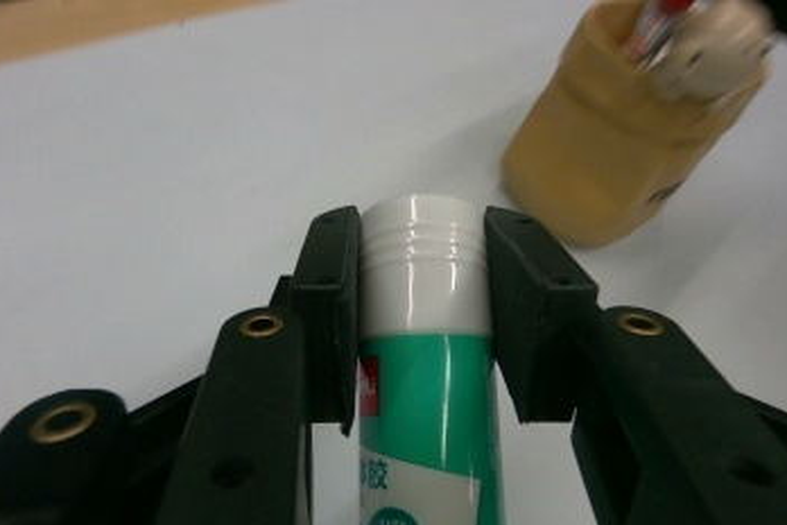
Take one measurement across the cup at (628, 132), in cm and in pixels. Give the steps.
Actual span ≈ 6.5 cm
Endpoints: (547, 86), (692, 169)
Span in pixels = √((692 - 547)² + (169 - 86)²) = 167 px
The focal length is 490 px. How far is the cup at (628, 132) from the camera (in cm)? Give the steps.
Distance = focal length × actual span / span in pixels = 490 × 6.5 / 167 = 19.1 cm
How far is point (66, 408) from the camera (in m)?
0.062
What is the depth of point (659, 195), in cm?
19.7
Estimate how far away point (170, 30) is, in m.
0.277
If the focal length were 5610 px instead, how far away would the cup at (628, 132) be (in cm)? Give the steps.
Distance = focal length × actual span / span in pixels = 5610 × 6.5 / 167 = 218.4 cm
